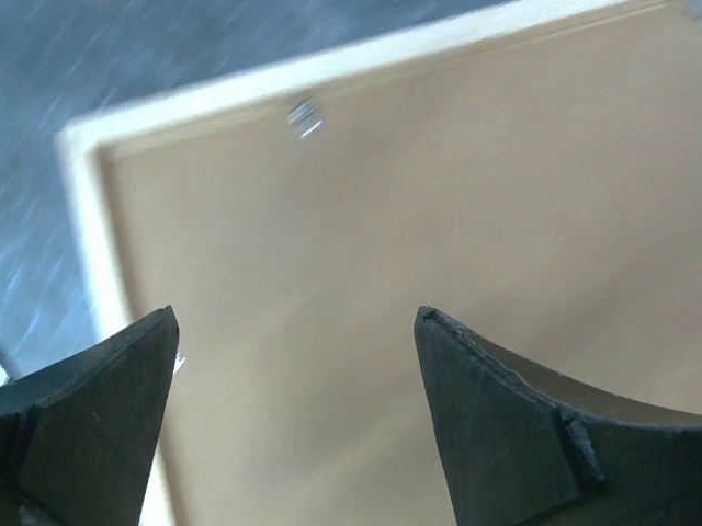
<question>How far to the left or right of where the gripper is pointing is the board near (386, 220) in cm?</question>
<answer>4.5 cm to the right</answer>
<question>Given the gripper's current pointing direction, how far ahead of the fingertips is the board near (386, 220) in cm?</question>
<answer>~8.8 cm</answer>
